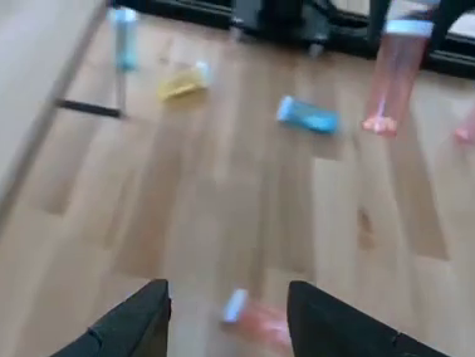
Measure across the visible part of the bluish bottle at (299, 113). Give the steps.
Actual size ~ 6.6 cm
Opposite edges: (279, 106), (335, 127)
Size in the image = sqrt((335 - 279)**2 + (127 - 106)**2) = 60 px
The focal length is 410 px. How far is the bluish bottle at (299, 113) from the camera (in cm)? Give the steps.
Distance from the camera = focal length * actual size / size in the image = 410 * 6.6 / 60 = 45.1 cm
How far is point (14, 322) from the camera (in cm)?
29.6
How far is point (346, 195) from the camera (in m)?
0.404
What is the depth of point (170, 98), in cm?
44.8
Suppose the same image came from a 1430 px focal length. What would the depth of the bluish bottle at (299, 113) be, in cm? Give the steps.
Distance from the camera = focal length * actual size / size in the image = 1430 * 6.6 / 60 = 157.3 cm
